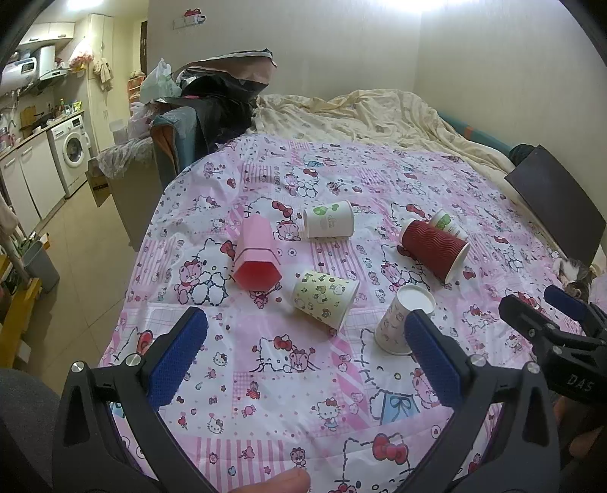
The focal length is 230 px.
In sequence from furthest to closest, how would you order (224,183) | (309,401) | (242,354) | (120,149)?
(120,149), (224,183), (242,354), (309,401)

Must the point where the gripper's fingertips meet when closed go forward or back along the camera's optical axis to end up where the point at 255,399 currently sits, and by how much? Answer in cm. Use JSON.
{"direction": "forward", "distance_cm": 7.3}

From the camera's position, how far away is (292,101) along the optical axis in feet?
4.47

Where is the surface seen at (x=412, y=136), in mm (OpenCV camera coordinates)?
(624, -618, 1150)

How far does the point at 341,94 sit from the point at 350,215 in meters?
1.50

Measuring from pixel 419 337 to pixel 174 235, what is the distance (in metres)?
0.42

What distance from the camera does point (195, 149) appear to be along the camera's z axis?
1.851ft

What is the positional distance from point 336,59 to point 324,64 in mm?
96

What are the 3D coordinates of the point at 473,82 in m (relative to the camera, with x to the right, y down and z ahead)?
(1.052, -1.000, 0.903)

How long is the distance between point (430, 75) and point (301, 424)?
2.04 m

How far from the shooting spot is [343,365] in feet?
0.82

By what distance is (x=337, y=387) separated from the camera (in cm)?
22.3

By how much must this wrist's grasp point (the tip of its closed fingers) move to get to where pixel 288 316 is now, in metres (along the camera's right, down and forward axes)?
(-0.021, 0.063, 0.174)

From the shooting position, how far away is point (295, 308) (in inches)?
12.38

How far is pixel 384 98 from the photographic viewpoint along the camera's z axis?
1323mm

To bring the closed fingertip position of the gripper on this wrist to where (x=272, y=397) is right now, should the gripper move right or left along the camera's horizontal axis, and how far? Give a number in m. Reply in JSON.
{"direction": "left", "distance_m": 0.034}

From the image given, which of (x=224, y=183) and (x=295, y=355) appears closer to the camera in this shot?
(x=295, y=355)

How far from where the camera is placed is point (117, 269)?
102.2 cm

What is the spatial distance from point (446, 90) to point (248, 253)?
173.1cm

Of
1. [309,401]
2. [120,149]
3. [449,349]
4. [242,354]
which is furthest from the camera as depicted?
[120,149]

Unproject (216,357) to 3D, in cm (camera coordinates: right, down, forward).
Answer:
(-10.2, 13.3, 23.5)

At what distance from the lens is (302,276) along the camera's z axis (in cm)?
29.0

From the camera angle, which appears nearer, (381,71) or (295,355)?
(295,355)

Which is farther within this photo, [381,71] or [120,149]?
[381,71]

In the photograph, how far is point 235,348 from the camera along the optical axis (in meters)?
0.25

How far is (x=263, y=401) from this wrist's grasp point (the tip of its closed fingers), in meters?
0.16

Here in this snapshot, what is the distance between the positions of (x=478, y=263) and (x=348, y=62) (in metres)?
1.64
